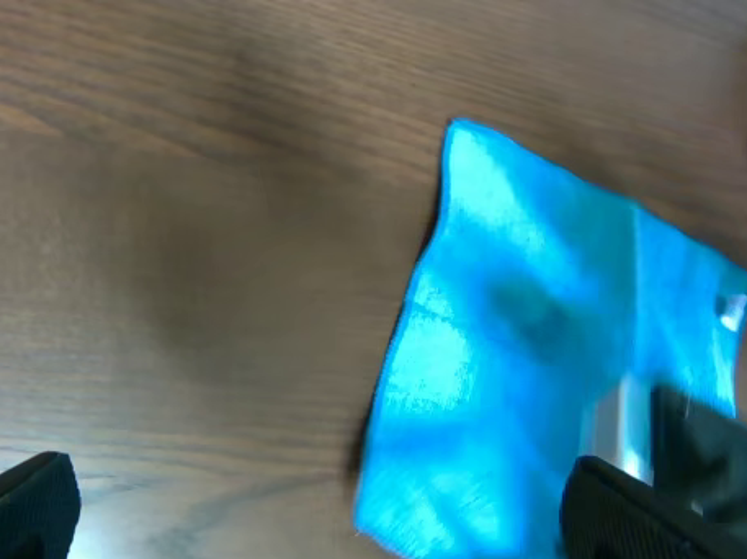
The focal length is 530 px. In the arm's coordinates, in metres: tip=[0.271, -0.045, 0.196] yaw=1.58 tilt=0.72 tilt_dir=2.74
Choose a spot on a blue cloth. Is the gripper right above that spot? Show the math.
Blue cloth: at (569, 296)
Where the gripper would land: (185, 424)
Error right in the image ≈ 0.266 m
Error up in the image ≈ 0.089 m
Image right, in the arm's axes = (cos(yaw), sin(yaw)) = (cos(1.58), sin(1.58)) = (-0.009, 1.000)
Image up, in the arm's axes = (-sin(yaw), cos(yaw)) = (-1.000, -0.009)
Move = error right × image right + error up × image up = 0.266 × (-0.009, 1.000) + 0.089 × (-1.000, -0.009) = (-0.091, 0.265) m
Goal = tip + move = (0.271, -0.045) + (-0.091, 0.265) = (0.180, 0.220) m
Length of the move = √((-0.091)² + 0.265²) = 0.280 m
Lined up (within 0.02 m)? 0.280 ≥ 0.02, so no
